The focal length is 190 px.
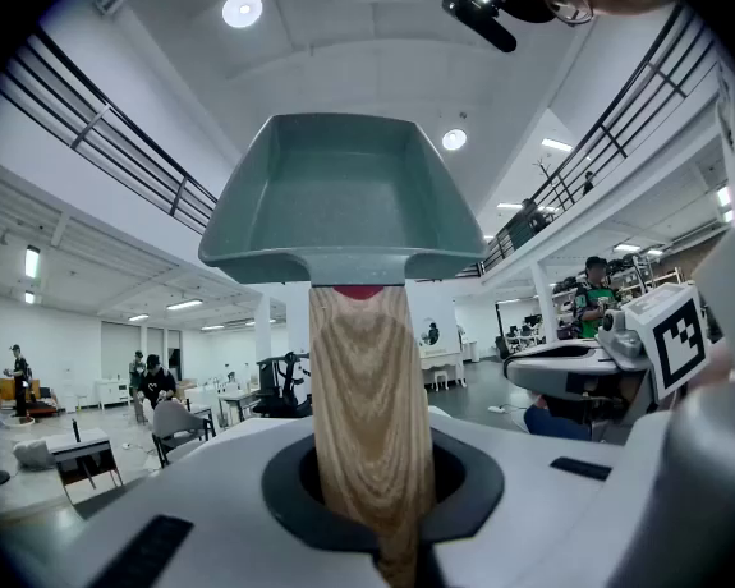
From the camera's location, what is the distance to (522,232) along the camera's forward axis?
3.699m

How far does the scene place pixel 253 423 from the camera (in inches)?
36.29

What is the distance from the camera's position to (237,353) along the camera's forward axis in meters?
6.254

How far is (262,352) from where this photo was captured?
3352 millimetres

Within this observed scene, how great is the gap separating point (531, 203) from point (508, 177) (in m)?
1.972

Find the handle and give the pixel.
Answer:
(366, 402)

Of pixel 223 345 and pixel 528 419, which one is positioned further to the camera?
pixel 223 345

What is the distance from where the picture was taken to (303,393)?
3127mm

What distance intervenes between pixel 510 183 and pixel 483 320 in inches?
179.54

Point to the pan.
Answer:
(348, 196)

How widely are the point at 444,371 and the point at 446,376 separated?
0.377 feet

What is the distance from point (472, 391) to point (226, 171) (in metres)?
6.413

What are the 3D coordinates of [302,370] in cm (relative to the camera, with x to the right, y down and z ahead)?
(-117.0, 134.8, 317.9)

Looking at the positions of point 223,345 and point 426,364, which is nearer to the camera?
point 426,364

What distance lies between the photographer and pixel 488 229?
733.1 centimetres

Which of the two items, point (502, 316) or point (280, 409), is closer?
point (280, 409)

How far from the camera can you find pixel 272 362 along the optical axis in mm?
2886

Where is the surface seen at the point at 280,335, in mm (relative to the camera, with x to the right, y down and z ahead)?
(-3083, 1444, 6377)

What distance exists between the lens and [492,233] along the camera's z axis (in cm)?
759.7
